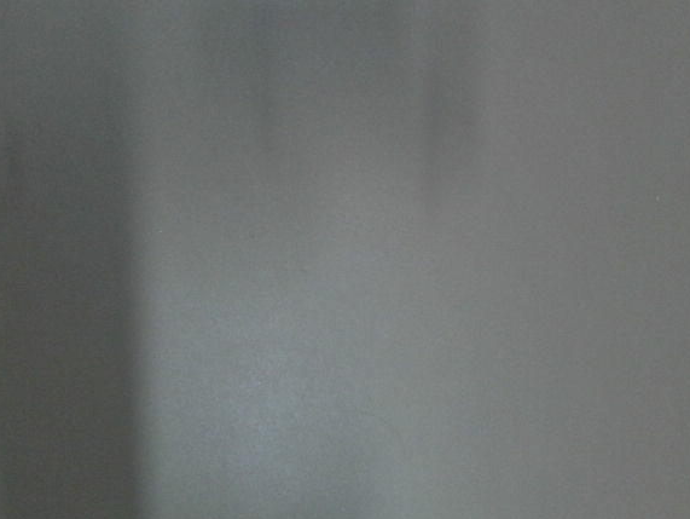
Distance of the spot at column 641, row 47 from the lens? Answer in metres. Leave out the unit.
0.370

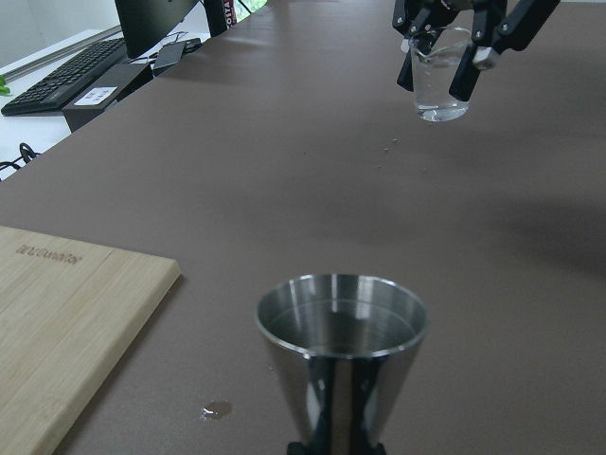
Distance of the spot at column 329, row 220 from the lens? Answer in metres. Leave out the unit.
0.437

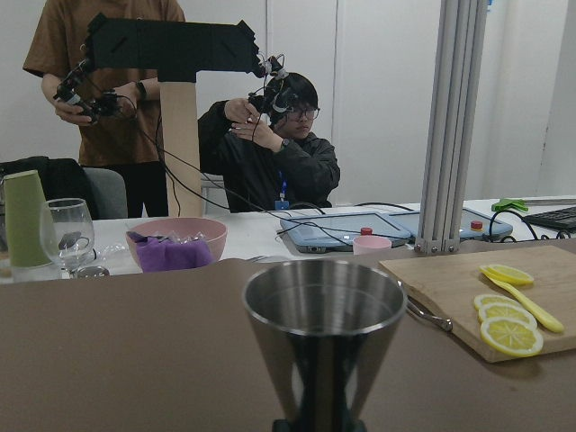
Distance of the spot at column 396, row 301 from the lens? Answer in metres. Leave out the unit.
0.126

